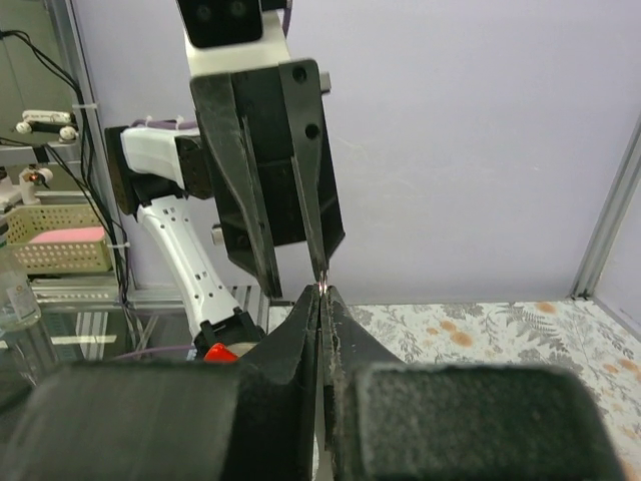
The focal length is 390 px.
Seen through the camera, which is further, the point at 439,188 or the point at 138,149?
the point at 439,188

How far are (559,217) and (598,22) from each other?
364 mm

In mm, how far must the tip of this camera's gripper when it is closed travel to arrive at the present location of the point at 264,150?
103

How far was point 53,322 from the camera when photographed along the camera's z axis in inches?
29.46

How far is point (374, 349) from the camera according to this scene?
8.6 cm

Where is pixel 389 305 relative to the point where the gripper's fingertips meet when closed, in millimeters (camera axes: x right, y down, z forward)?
(135, 106, 661)

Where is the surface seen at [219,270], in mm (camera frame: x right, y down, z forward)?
(-220, 53, 829)

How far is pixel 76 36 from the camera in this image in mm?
600

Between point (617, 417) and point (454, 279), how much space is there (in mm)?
383

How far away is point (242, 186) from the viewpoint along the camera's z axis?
7.25 inches

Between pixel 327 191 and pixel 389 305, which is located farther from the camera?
pixel 389 305

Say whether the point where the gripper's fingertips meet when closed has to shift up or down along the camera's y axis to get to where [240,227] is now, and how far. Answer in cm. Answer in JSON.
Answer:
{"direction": "up", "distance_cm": 2.8}

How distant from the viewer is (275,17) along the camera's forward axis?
0.696 feet

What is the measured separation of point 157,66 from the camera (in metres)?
0.641

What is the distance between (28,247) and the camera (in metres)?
0.840

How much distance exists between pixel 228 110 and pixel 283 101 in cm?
3.0

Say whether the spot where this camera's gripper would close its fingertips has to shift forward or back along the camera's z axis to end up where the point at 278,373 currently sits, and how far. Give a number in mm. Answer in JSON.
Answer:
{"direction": "back", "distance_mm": 79}

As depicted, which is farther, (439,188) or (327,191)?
(439,188)

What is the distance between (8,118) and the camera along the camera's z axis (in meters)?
2.053

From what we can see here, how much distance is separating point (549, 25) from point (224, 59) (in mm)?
675

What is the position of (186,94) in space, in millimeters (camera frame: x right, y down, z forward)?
(-234, -256, 664)

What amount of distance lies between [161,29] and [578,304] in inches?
37.69

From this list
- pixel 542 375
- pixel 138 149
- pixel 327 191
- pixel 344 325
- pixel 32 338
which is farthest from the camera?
pixel 32 338

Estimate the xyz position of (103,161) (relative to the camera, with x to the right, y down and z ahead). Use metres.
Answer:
(-0.392, -0.148, 0.691)

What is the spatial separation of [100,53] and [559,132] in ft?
2.703

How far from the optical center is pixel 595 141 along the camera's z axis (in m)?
0.754

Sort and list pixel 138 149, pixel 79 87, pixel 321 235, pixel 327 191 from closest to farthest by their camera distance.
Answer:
pixel 321 235, pixel 327 191, pixel 138 149, pixel 79 87
